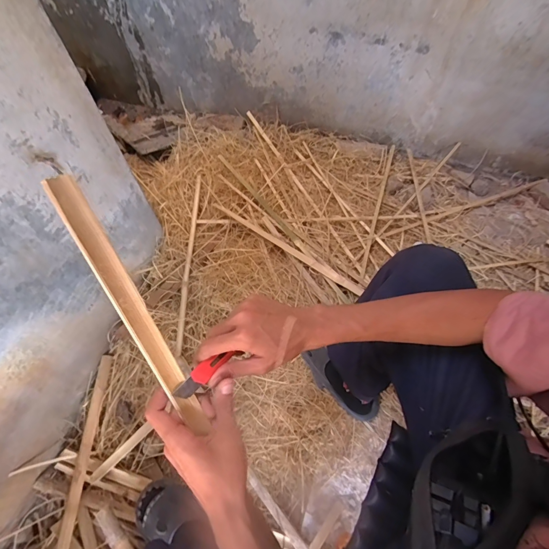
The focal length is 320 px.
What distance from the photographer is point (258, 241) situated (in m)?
1.083

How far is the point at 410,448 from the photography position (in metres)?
0.625

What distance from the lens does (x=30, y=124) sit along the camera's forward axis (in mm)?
577

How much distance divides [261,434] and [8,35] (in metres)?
0.959

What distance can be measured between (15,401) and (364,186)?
1.201m

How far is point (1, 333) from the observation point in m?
0.626

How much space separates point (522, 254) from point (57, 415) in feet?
4.882

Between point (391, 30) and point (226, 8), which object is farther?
point (226, 8)

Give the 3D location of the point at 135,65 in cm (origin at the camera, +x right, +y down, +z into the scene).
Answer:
(-58.8, -88.2, 137.0)

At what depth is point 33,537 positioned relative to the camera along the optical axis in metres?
0.782

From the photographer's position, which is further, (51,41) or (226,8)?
(226,8)

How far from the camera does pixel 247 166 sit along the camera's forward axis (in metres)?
1.253

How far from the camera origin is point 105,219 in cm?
80.7

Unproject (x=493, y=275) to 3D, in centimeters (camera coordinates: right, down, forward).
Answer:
(71.7, 0.2, 106.2)

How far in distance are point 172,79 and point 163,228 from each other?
2.358 ft

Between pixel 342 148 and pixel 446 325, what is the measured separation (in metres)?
1.043

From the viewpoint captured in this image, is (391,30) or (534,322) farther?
(391,30)

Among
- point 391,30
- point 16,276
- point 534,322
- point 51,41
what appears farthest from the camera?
point 391,30

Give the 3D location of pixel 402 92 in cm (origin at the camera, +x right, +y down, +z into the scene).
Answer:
(44.5, -63.3, 112.8)

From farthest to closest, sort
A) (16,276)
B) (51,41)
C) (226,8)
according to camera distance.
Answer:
1. (226,8)
2. (16,276)
3. (51,41)

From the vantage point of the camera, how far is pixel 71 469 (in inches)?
32.91

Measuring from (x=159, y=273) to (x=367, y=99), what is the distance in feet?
3.156

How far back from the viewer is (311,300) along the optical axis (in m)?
0.994
